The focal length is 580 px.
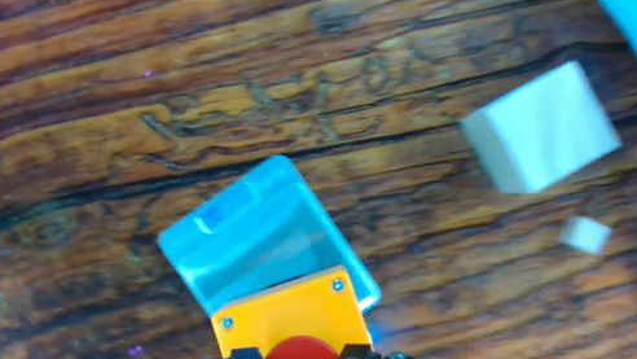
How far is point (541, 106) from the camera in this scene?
360 millimetres

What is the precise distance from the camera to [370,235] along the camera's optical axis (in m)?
0.420

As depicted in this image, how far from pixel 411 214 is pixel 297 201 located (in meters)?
0.083

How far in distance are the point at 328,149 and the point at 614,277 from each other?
22.4cm

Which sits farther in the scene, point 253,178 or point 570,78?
point 253,178

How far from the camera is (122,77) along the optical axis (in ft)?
1.367

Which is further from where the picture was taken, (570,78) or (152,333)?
(152,333)

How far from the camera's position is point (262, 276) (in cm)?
40.6

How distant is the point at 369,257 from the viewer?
0.420m

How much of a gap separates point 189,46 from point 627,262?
0.348 meters

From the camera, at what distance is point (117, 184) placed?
1.367 ft

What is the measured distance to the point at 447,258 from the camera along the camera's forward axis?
42.0 centimetres

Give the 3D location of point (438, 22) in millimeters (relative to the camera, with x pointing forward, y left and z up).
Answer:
(420, -84, 110)

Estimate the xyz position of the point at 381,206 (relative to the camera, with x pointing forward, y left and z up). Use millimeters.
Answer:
(420, -45, -20)

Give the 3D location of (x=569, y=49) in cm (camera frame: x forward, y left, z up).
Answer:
(42.1, -17.6, 9.1)

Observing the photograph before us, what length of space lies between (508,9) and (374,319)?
0.238 meters

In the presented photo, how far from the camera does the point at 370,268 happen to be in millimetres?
420

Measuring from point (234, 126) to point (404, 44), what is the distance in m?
0.133

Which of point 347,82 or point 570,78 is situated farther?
point 347,82

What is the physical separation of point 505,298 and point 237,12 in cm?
27.9

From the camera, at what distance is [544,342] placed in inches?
16.60
